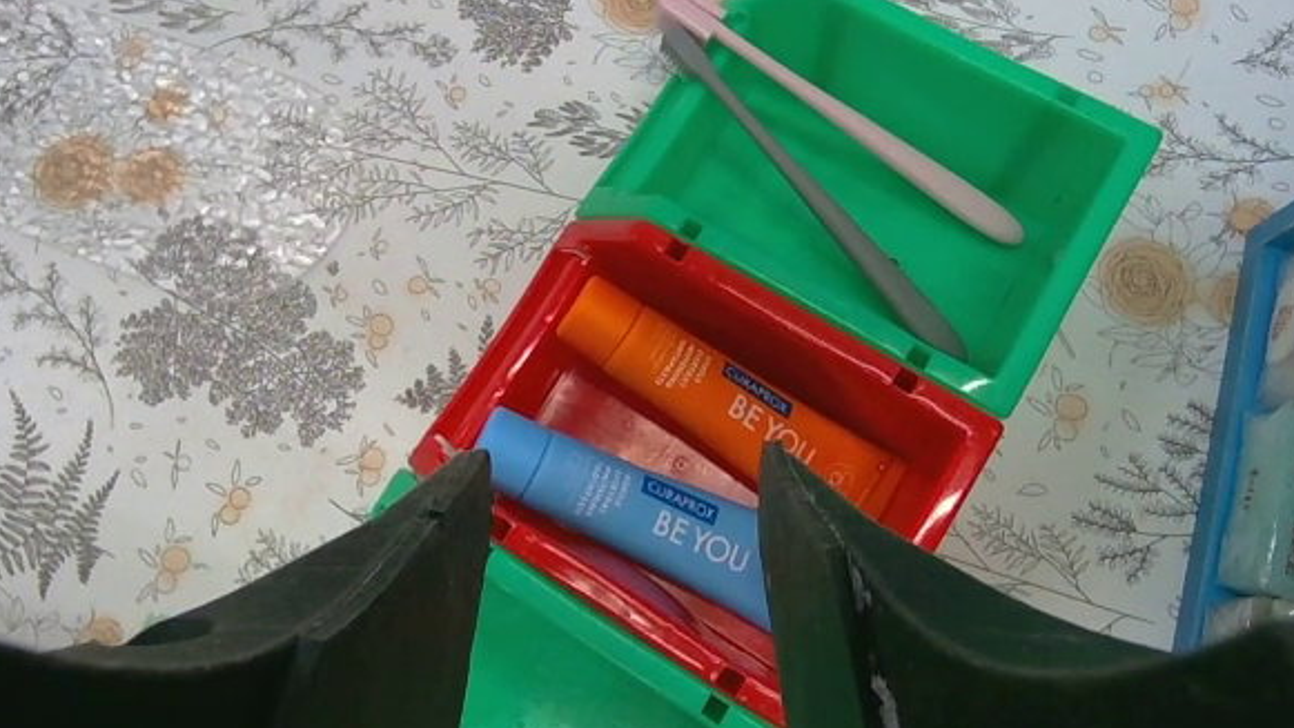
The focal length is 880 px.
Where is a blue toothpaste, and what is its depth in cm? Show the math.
Location: (631, 517)
Opposite edges: (616, 548), (654, 475)
Size in pixels = √((654 − 616)² + (548 − 475)²) = 82 px
True size ≈ 3.0 cm
Depth = focal length × true size / size in pixels = 880 × 3.0 / 82 = 32.2 cm
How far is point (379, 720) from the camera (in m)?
0.084
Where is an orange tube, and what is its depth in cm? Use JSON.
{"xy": [731, 395], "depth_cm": 33.0}
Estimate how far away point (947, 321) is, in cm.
36.6
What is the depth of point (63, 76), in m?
0.435
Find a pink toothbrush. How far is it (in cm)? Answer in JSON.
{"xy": [854, 116], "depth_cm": 35.9}
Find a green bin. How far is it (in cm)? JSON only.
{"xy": [1076, 150], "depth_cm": 33.0}
